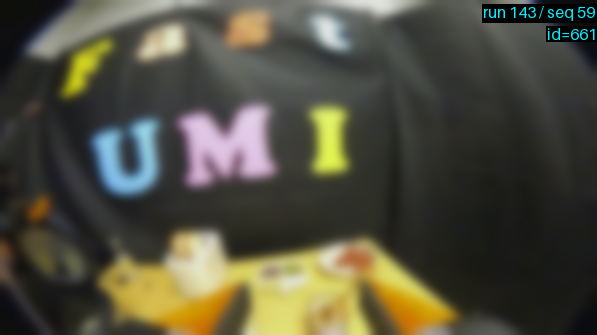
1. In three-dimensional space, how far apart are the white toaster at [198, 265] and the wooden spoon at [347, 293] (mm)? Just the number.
375
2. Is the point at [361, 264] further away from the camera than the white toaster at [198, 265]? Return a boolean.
True
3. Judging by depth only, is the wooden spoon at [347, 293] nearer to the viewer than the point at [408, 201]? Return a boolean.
True
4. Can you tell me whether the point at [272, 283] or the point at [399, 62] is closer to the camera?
point at [272, 283]
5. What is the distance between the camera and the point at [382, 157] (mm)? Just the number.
1024
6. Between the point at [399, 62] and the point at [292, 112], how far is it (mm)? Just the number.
784
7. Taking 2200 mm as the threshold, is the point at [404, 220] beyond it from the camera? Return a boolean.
False
